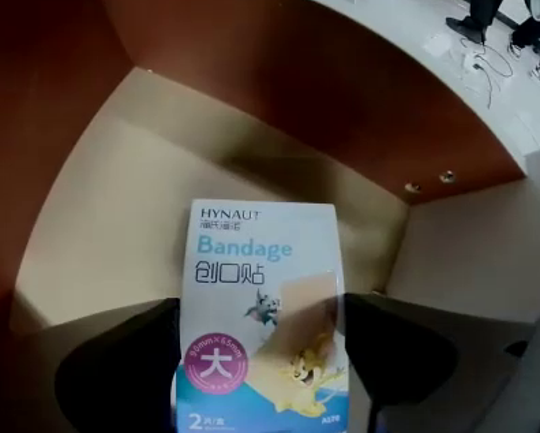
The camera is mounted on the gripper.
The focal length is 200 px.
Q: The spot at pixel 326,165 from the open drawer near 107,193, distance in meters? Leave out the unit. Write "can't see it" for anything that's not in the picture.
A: 0.172
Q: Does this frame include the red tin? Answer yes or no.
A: no
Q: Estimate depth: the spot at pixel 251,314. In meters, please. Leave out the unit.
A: 0.101
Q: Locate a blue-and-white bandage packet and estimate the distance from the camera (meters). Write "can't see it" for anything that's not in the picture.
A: 261,321, 0.101 m
